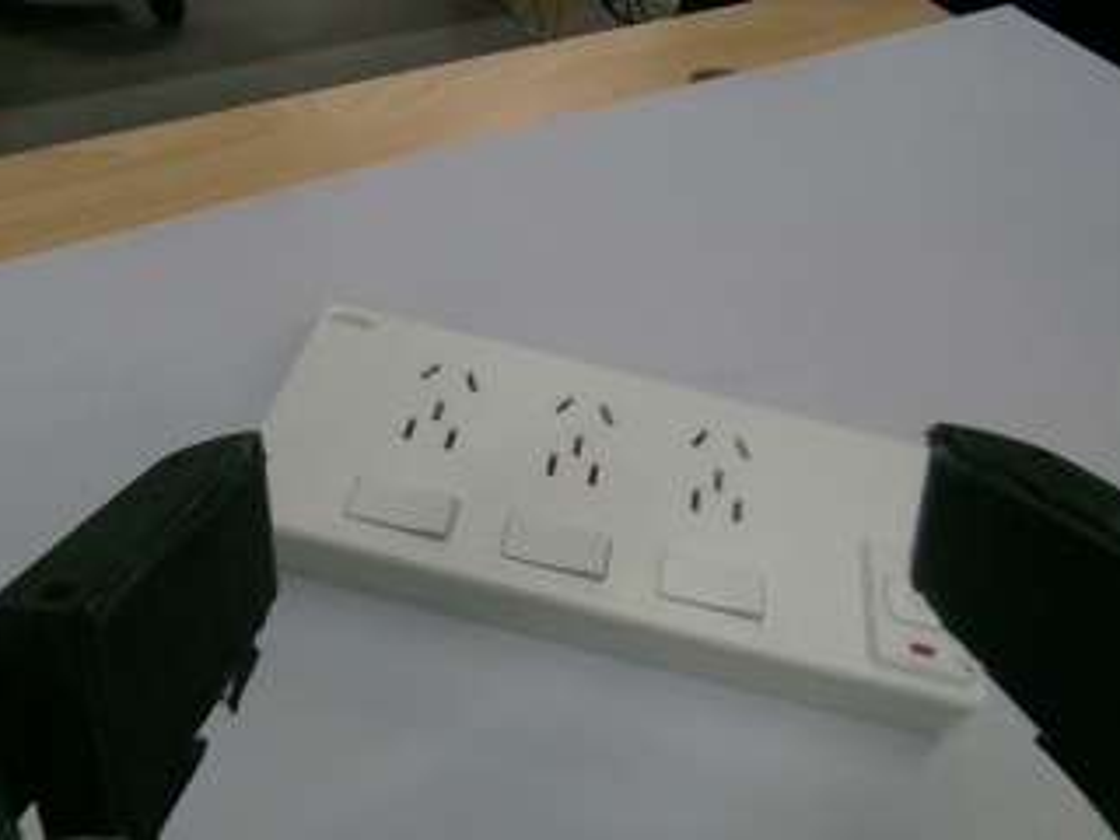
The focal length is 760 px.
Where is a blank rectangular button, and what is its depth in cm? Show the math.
Location: (568, 551)
Edges: (504, 534), (606, 557)
Apparent size = √((606 − 504)² + (557 − 534)²) = 105 px
Real size ≈ 2.9 cm
Depth = focal length × real size ÷ apparent size = 760 × 2.9 ÷ 105 = 21.0 cm
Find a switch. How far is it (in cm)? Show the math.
Location: (719, 586)
Edges: (663, 570), (764, 595)
Apparent size = √((764 − 663)² + (595 − 570)²) = 104 px
Real size ≈ 2.9 cm
Depth = focal length × real size ÷ apparent size = 760 × 2.9 ÷ 104 = 21.2 cm
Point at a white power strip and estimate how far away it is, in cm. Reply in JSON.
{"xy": [610, 512], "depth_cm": 22.0}
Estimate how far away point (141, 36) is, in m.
1.472
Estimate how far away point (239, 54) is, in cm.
147.3
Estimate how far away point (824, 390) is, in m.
0.294
